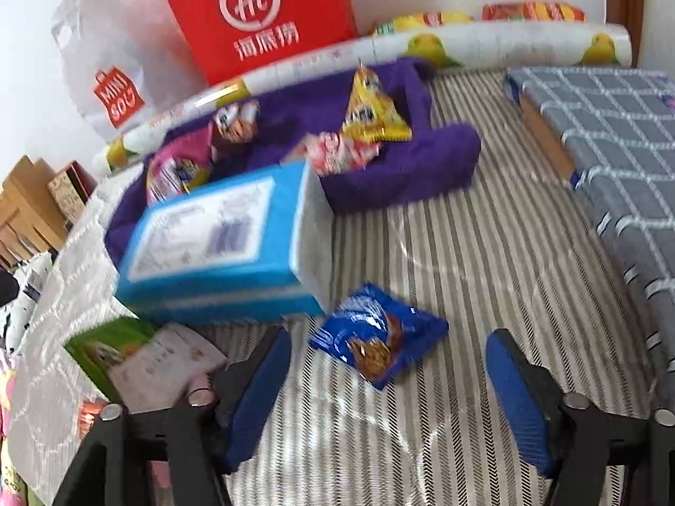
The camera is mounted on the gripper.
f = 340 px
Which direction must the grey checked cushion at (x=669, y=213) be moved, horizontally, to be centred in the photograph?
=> left
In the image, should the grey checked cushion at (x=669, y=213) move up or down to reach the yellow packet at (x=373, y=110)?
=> up
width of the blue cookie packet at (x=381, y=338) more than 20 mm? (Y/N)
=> Y
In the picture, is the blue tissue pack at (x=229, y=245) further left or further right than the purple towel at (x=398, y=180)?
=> left
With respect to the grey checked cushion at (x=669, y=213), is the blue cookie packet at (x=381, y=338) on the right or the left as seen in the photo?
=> left
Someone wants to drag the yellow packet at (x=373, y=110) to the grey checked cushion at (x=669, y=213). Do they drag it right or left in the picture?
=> right
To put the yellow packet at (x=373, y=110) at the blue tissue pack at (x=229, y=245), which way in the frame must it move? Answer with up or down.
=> down
